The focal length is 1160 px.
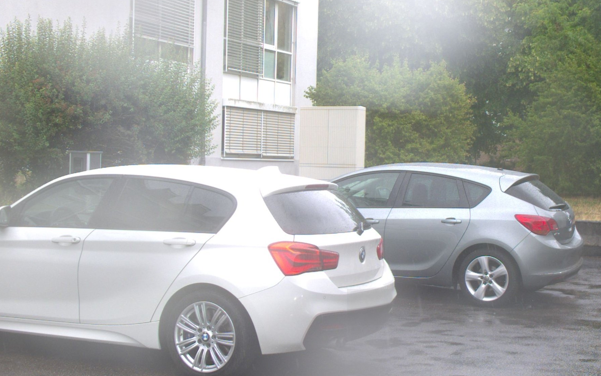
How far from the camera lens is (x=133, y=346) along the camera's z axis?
8.03 m

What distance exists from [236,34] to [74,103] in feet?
44.2

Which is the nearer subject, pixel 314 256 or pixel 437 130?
pixel 314 256

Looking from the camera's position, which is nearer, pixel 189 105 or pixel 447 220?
pixel 447 220

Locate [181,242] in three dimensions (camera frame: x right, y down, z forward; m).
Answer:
(-0.81, 0.37, 7.85)

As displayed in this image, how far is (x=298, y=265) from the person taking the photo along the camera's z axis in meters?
7.63

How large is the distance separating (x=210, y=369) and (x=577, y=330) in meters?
4.71

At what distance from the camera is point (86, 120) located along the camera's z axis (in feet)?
50.9

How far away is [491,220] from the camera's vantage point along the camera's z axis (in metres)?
12.1

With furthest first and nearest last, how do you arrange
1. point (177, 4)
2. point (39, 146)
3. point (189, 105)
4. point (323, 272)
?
point (177, 4), point (189, 105), point (39, 146), point (323, 272)

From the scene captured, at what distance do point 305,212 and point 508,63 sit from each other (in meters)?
36.9

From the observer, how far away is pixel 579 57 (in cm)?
2657

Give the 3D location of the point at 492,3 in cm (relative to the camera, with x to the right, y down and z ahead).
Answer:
(672, -641, 4047)

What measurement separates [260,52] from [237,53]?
1.41 meters

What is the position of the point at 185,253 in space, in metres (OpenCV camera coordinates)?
(-0.78, 0.44, 7.82)

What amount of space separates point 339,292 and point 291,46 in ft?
88.4

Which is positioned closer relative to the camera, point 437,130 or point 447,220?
point 447,220

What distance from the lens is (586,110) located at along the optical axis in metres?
25.3

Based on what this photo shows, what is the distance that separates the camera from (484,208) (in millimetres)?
12256

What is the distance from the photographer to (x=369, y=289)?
26.4 feet

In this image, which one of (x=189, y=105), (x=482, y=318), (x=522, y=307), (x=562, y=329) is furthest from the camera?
(x=189, y=105)

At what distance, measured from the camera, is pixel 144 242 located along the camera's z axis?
7977 millimetres

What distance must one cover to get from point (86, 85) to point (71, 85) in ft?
0.67
